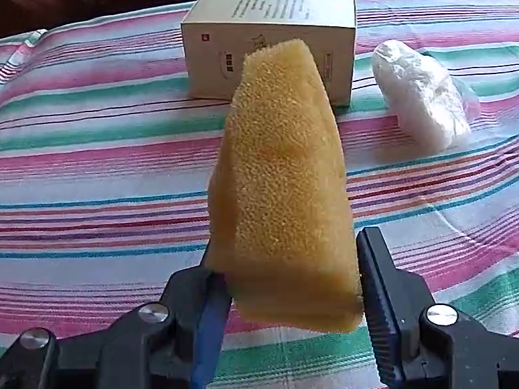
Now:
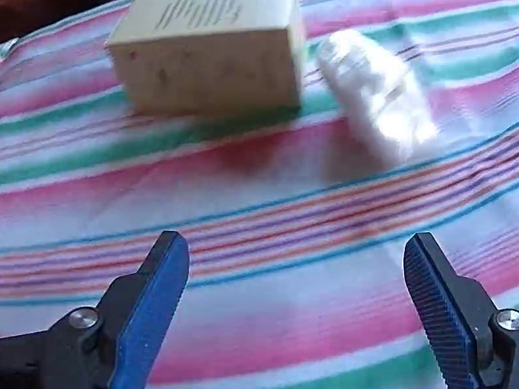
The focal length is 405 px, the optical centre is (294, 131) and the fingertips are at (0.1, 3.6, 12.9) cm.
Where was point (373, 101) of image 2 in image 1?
[425, 92]
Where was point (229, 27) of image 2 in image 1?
[304, 22]
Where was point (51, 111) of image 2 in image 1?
[96, 89]
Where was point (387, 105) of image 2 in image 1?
[435, 97]
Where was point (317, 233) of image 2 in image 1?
[373, 201]
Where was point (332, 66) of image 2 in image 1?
[388, 66]
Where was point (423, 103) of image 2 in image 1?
[459, 104]
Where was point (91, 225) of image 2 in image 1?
[144, 187]
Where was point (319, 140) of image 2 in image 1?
[368, 131]
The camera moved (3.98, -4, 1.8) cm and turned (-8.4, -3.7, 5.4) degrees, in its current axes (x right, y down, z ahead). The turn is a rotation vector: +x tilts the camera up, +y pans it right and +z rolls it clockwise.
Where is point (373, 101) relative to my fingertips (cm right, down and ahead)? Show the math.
In image 1: (425, 92)
Lens distortion: small
Corrected for the turn = (425, 92) rotated by (8.4, 3.7, -5.4) degrees = (451, 15)
Parallax in y = 15 - 101 = -86 px
Pixels from centre = 15 - 131 = -116 px
Depth = (focal length × move down - pixels from centre × move ahead) / parallax = (405 × (-4) - (-116) × 1.8) / (-86) = (-1620 - (-208.8)) / (-86) = -1411.2 / (-86) = 16.4 cm
Right of the camera = (x - centre x) × depth / focal length = (373 - 294) × 16.4 / 405 = 3.2 cm
Down from the camera = (y - centre y) × depth / focal length = (101 - 131) × 16.4 / 405 = -1.2 cm
From the fingertips = (right, down, depth) - fingertips = (3.2, -1.2, 16.4) - (0.1, 3.6, 12.9) = (3.1, -4.8, 3.5) cm
Between the fingers? no
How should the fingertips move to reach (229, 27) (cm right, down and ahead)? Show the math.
In image 1: (304, 22)
Lens distortion: small
Corrected for the turn = (304, 22) rotated by (8.4, 3.7, -5.4) degrees = (318, -47)
Parallax in x = 318 - 229 = 89 px
Pixels from centre = 318 - 294 = 24 px
Depth = (focal length × move right - pixels from centre × move ahead) / parallax = (405 × 3.98 - 24 × 1.8) / 89 = (1611.9 - 43.2) / 89 = 1568.7 / 89 = 17.6 cm
Right of the camera = (x - centre x) × depth / focal length = (229 - 294) × 17.6 / 405 = -2.8 cm
Down from the camera = (y - centre y) × depth / focal length = (27 - 131) × 17.6 / 405 = -4.5 cm
From the fingertips = (right, down, depth) - fingertips = (-2.8, -4.5, 17.6) - (0.1, 3.6, 12.9) = (-2.9, -8.1, 4.7) cm
Between the fingers? no
